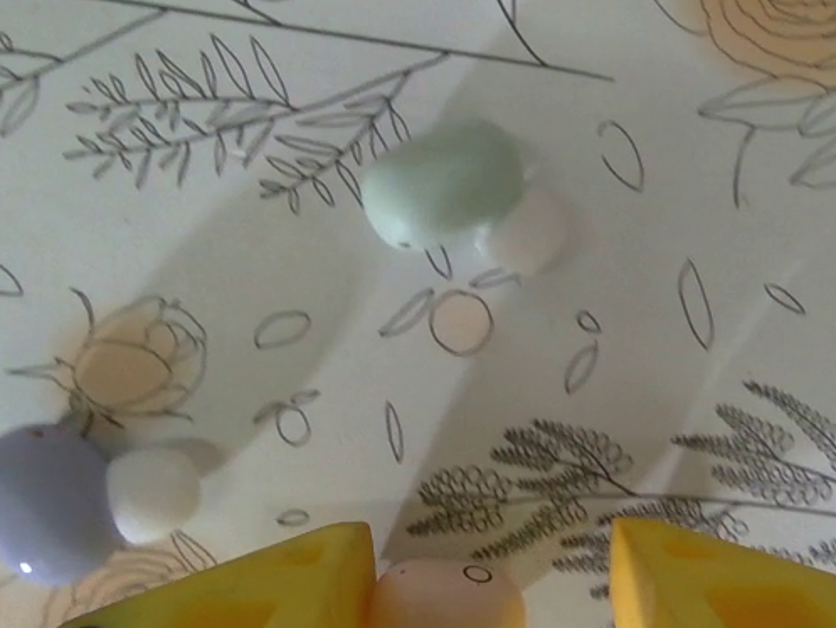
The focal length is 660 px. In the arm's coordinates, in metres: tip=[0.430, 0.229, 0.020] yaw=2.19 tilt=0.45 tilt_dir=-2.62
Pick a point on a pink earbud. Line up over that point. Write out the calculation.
Pink earbud: at (444, 620)
Where the gripper would land: (494, 551)
Gap right in the picture ≈ -0.007 m
Gap up in the picture ≈ -0.006 m
Picture right, in the arm's axes = (cos(yaw), sin(yaw)) = (cos(2.19), sin(2.19)) = (-0.580, 0.814)
Picture up, in the arm's axes = (-sin(yaw), cos(yaw)) = (-0.814, -0.580)
Move = gap right × picture right + gap up × picture up = -0.007 × (-0.580, 0.814) + (-0.006) × (-0.814, -0.580) = (0.009, -0.002) m
New position = tip + move = (0.430, 0.229) + (0.009, -0.002) = (0.439, 0.227) m
Length of the move = √(0.009² + (-0.002)²) = 0.009 m
Lined up before the move (within 0.02 m)? 0.009 < 0.02, so yes
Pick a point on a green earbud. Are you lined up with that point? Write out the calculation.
Green earbud: at (443, 186)
Where the gripper would land: (494, 551)
Gap right in the picture ≈ -0.007 m
Gap up in the picture ≈ 0.053 m
Picture right, in the arm's axes = (cos(yaw), sin(yaw)) = (cos(2.19), sin(2.19)) = (-0.580, 0.814)
Picture up, in the arm's axes = (-sin(yaw), cos(yaw)) = (-0.814, -0.580)
Move = gap right × picture right + gap up × picture up = -0.007 × (-0.580, 0.814) + 0.053 × (-0.814, -0.580) = (-0.039, -0.036) m
New position = tip + move = (0.430, 0.229) + (-0.039, -0.036) = (0.391, 0.193) m
Length of the move = √((-0.039)² + (-0.036)²) = 0.053 m
Lined up (within 0.02 m)? 0.053 ≥ 0.02, so no
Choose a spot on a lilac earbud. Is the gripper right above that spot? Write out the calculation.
Lilac earbud: at (31, 502)
Where the gripper would land: (494, 551)
Gap right in the picture ≈ -0.058 m
Gap up in the picture ≈ 0.012 m
Picture right, in the arm's axes = (cos(yaw), sin(yaw)) = (cos(2.19), sin(2.19)) = (-0.580, 0.814)
Picture up, in the arm's axes = (-sin(yaw), cos(yaw)) = (-0.814, -0.580)
Move = gap right × picture right + gap up × picture up = -0.058 × (-0.580, 0.814) + 0.012 × (-0.814, -0.580) = (0.024, -0.054) m
New position = tip + move = (0.430, 0.229) + (0.024, -0.054) = (0.454, 0.175) m
Length of the move = √(0.024² + (-0.054)²) = 0.059 m
Lined up (within 0.02 m)? 0.059 ≥ 0.02, so no
